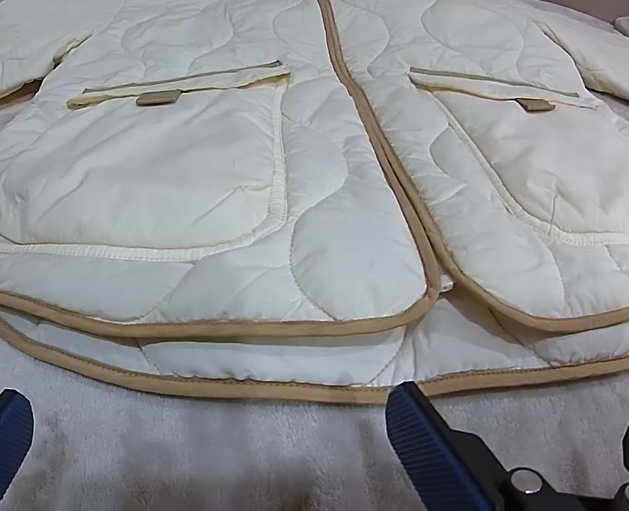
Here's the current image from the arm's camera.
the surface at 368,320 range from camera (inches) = 5.1
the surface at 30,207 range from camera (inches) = 6.2
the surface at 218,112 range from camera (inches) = 8.5
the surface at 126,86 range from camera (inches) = 10.5
